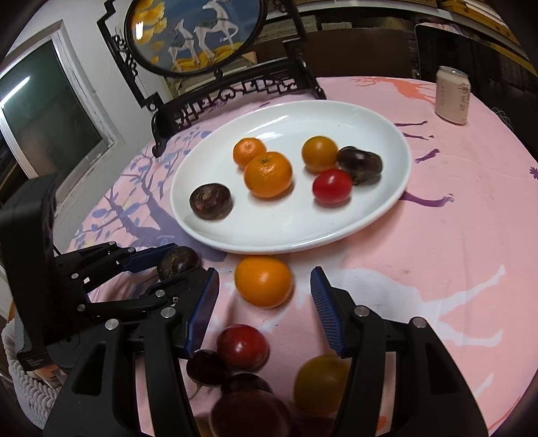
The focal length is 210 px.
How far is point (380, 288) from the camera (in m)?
0.120
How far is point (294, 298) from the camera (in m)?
0.137
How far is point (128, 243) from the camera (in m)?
0.237
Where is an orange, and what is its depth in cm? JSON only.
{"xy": [263, 281], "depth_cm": 12.2}
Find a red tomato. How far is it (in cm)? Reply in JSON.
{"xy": [242, 347], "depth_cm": 10.1}
